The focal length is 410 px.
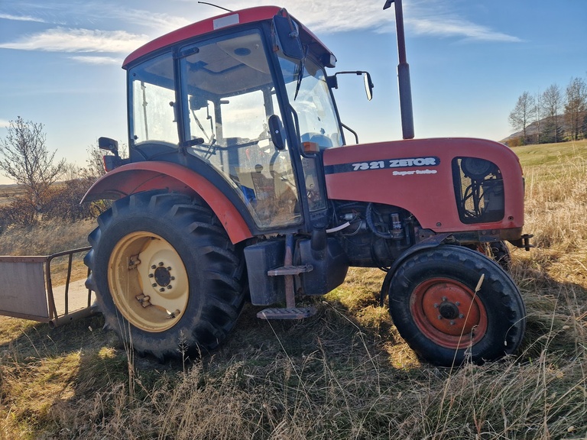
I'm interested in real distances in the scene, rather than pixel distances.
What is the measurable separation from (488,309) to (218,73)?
252 cm

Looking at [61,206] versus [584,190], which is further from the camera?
[61,206]

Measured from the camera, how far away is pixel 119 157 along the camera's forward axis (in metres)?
3.90

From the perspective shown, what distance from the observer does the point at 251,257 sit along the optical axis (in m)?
2.92

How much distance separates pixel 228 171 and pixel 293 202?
0.56 meters

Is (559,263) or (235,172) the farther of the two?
(559,263)

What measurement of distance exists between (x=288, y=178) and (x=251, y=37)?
41.0 inches

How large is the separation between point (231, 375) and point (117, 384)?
73 centimetres

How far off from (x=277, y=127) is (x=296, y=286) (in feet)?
3.80

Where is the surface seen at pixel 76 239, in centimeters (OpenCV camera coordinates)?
(-538, 48, 1007)

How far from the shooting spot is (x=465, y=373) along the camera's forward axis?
2.02 meters

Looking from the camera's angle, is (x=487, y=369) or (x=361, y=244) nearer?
(x=487, y=369)

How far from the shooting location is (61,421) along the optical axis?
2.29 m

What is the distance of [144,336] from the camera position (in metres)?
3.13

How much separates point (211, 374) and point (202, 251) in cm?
82

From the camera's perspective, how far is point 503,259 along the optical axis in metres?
3.74

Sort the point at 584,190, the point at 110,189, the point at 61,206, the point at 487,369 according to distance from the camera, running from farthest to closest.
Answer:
the point at 61,206, the point at 584,190, the point at 110,189, the point at 487,369

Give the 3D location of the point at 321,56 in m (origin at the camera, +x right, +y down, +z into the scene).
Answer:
(0.25, -1.45, 3.61)

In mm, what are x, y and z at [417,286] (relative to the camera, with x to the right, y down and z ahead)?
(801, 426, 2623)

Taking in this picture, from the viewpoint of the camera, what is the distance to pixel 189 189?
3.28 m

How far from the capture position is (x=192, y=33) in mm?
3061

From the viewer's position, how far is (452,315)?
255cm

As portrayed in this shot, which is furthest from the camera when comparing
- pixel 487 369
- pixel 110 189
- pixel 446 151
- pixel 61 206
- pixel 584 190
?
pixel 61 206
